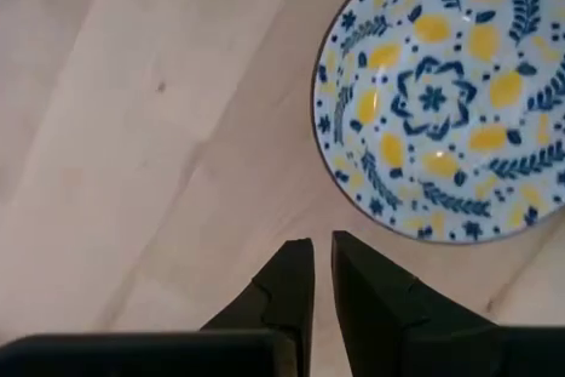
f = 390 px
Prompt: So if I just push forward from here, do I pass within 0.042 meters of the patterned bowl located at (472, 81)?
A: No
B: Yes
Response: A

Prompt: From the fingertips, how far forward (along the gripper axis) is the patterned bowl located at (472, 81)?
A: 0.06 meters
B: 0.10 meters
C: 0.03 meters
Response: B

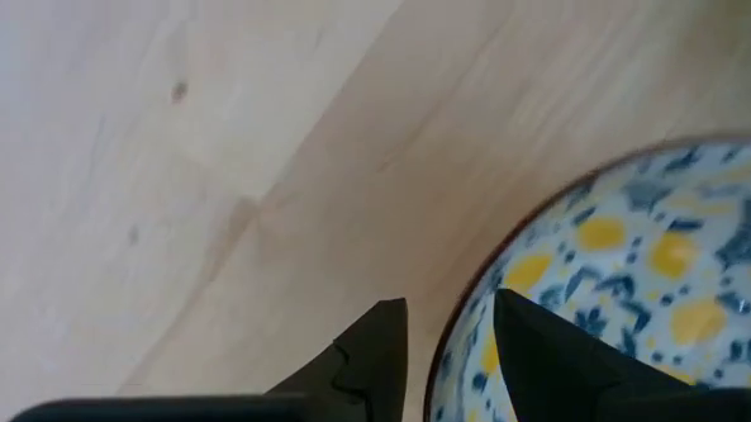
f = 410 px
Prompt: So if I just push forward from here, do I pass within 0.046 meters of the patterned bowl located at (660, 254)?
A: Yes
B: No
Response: B

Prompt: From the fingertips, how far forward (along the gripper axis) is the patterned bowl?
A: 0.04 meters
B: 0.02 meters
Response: B

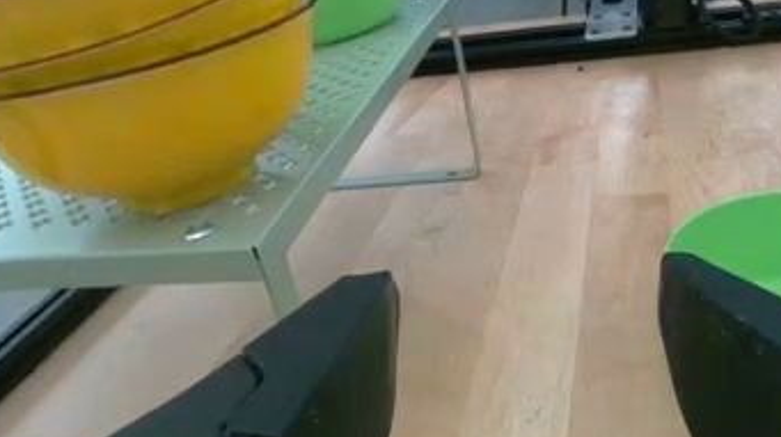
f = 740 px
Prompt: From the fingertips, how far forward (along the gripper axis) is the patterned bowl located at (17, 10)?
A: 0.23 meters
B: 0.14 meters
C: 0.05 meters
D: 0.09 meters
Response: D

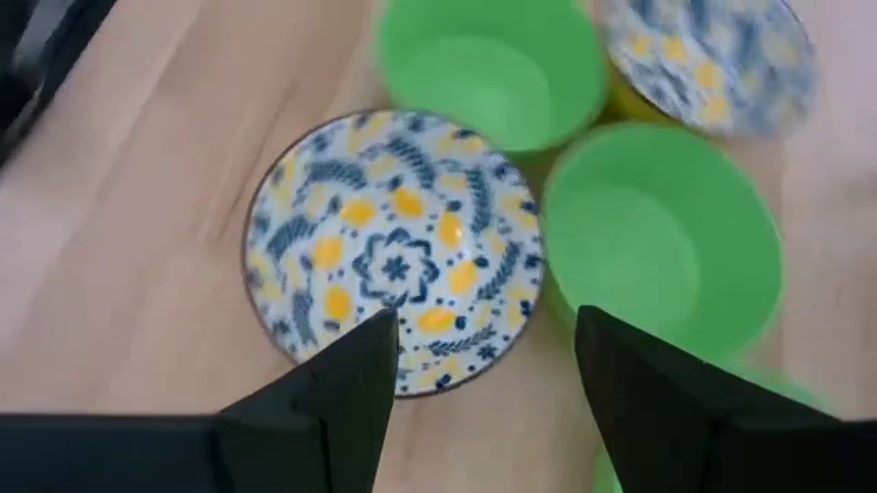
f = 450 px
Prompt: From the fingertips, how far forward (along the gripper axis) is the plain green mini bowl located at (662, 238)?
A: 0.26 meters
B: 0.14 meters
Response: B

